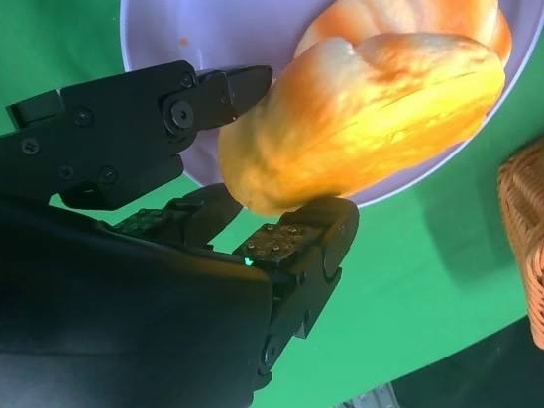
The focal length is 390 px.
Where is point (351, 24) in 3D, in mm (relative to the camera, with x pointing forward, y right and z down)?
(165, 35, -79)

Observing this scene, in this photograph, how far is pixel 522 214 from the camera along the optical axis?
0.784 feet

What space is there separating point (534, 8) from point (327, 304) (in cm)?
25.3

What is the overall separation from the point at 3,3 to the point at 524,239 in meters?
0.296

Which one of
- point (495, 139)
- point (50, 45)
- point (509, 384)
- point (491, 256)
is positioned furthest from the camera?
point (509, 384)

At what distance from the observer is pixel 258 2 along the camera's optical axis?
0.167m

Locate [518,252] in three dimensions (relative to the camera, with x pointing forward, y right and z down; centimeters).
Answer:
(27.0, 17.5, 3.4)

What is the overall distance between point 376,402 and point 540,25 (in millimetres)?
741

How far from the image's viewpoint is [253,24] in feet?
0.567

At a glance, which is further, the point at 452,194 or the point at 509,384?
the point at 509,384

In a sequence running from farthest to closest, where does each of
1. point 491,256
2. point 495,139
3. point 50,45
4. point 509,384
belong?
point 509,384 → point 491,256 → point 495,139 → point 50,45

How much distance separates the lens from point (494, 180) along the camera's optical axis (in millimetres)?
280

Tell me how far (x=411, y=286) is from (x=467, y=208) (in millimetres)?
94

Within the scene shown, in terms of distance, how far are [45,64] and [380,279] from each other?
0.284 meters

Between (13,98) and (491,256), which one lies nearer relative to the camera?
(13,98)

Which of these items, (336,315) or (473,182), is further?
(336,315)

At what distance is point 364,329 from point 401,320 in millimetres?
41

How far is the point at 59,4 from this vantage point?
15.7 centimetres

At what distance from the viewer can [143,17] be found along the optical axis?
0.150 metres

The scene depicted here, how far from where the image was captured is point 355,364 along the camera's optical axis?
0.432m

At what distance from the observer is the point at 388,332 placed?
0.401m

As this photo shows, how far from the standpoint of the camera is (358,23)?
16.1 centimetres

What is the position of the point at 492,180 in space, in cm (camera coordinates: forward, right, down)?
(28.0, 16.3, -1.7)
